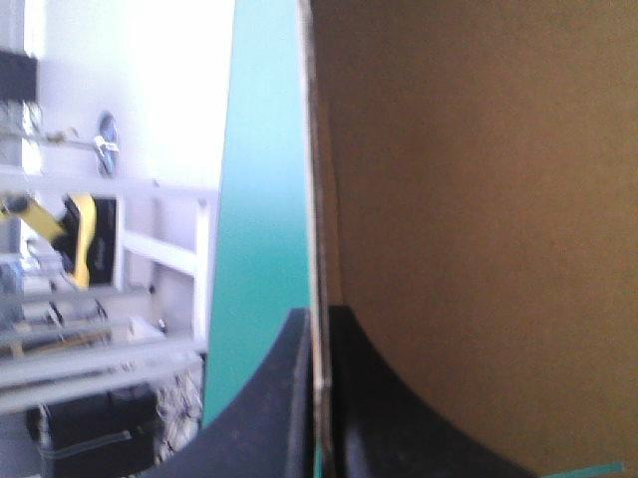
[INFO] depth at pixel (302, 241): 0.417 metres
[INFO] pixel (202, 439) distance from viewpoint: 0.068 metres
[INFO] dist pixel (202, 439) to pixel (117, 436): 2.584 metres
